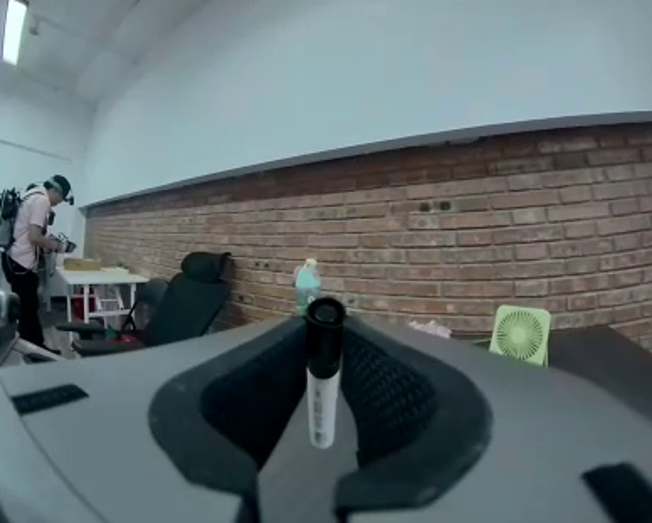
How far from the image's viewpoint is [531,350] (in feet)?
1.591

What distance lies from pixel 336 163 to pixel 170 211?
4.445 ft

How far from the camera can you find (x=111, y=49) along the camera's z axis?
1.769m

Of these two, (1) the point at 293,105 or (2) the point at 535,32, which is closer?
(2) the point at 535,32

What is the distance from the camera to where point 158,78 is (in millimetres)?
1662

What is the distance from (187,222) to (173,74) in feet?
4.153

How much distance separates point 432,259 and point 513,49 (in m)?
0.807

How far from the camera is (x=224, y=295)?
3.696 feet

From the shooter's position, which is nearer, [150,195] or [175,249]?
[175,249]

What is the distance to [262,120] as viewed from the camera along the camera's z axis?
105.5 cm

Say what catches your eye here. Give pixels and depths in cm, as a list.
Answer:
- marker (321, 375): 12.2 cm

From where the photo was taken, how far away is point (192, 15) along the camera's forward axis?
1482 mm

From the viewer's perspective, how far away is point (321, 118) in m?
0.907

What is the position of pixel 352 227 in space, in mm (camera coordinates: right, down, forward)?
(106, -134, 1023)

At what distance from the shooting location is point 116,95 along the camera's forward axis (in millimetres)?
2316

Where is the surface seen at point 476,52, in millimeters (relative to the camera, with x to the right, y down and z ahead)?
(533, -690, 604)

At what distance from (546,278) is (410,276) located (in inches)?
18.69

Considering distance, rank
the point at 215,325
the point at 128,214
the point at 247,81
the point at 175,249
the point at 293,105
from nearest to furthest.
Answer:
the point at 293,105
the point at 247,81
the point at 215,325
the point at 175,249
the point at 128,214
